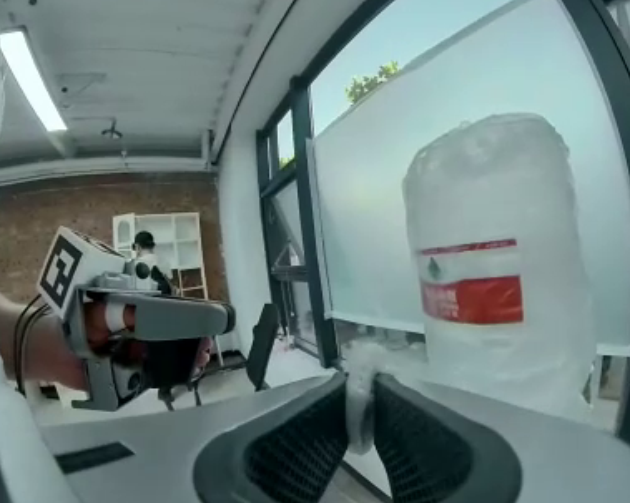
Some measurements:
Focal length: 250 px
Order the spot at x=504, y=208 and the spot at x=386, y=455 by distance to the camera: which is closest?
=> The spot at x=386, y=455, it seems.
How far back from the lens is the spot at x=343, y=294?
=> The camera is 1.65 m from the spot at x=343, y=294.
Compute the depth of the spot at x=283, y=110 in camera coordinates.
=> That's 2.21 m.
